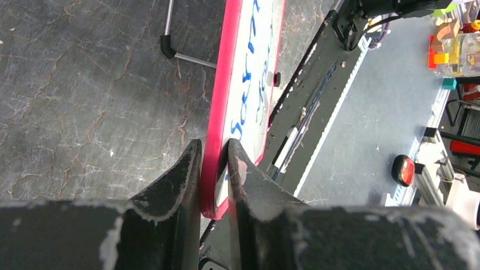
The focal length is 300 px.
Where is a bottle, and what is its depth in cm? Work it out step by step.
Pixel: (476, 49)
Opposite edges: (472, 33), (472, 76)
Span in pixels = 76 - 33 = 43 px
Physical span ≈ 11.3 cm
Distance = focal length × physical span / span in pixels = 300 × 11.3 / 43 = 78.8 cm
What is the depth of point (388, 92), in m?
0.649
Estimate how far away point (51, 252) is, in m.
0.033
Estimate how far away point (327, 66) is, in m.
0.501
